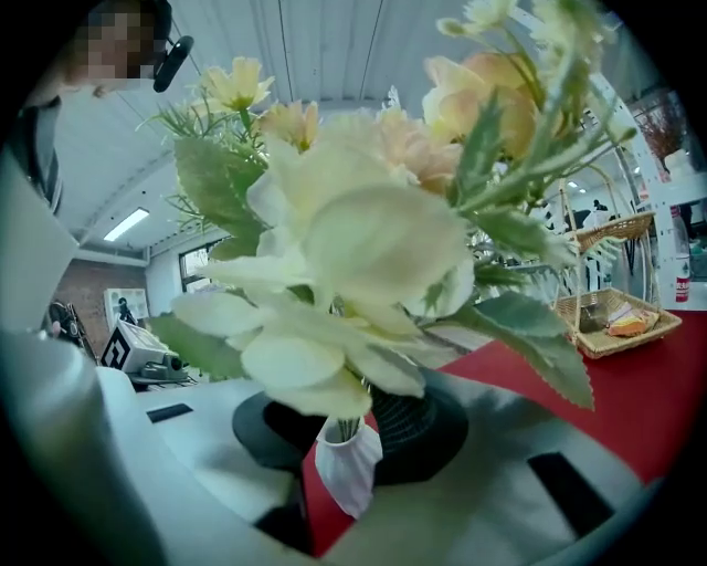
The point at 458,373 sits 27.7 centimetres from the camera.
